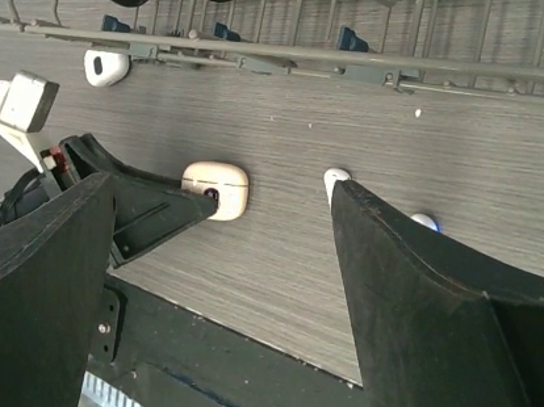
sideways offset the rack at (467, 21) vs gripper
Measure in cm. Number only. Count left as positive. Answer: -15.1
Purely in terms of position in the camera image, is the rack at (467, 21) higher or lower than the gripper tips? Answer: higher
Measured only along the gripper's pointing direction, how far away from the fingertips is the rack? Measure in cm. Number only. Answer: 17.8
